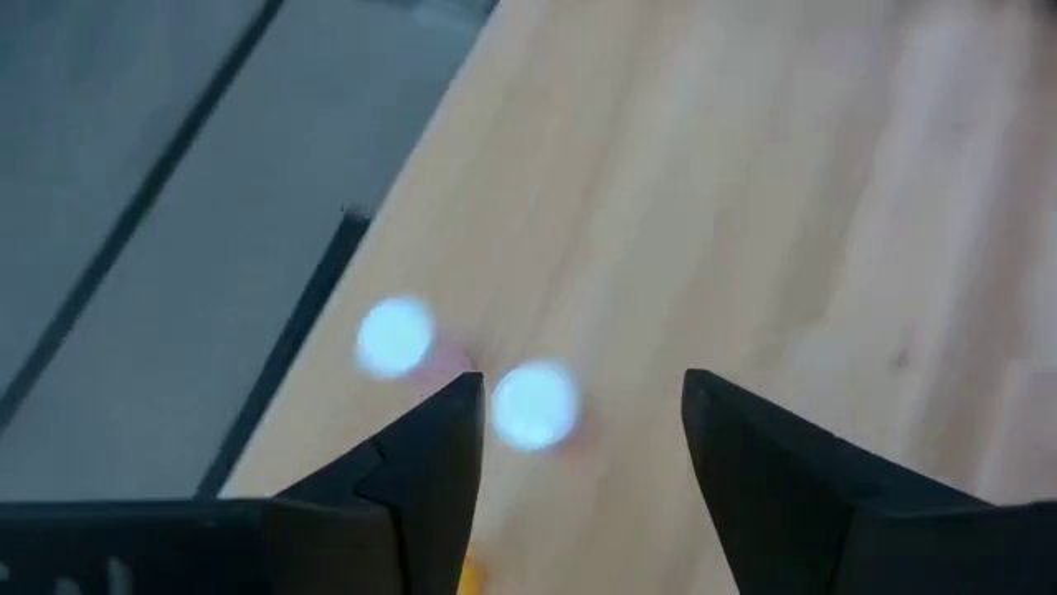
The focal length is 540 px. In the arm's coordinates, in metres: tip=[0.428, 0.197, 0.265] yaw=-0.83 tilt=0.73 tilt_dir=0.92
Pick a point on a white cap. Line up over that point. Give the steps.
White cap: at (398, 328)
Spot straight below the gripper: (605, 452)
Offset right in the image ≈ -0.067 m
Offset up in the image ≈ 0.037 m
Image right, in the arm's axes = (cos(yaw), sin(yaw)) = (cos(-0.83), sin(-0.83)) = (0.675, -0.738)
Image up, in the arm's axes = (-sin(yaw), cos(yaw)) = (0.738, 0.675)
Move = offset right × image right + offset up × image up = -0.067 × (0.675, -0.738) + 0.037 × (0.738, 0.675) = (-0.018, 0.074) m
New position = tip + move = (0.428, 0.197) + (-0.018, 0.074) = (0.410, 0.271) m
Distance to move = √((-0.018)² + 0.074²) = 0.076 m
Lined up before the move (within 0.02 m)? 0.076 ≥ 0.02, so no
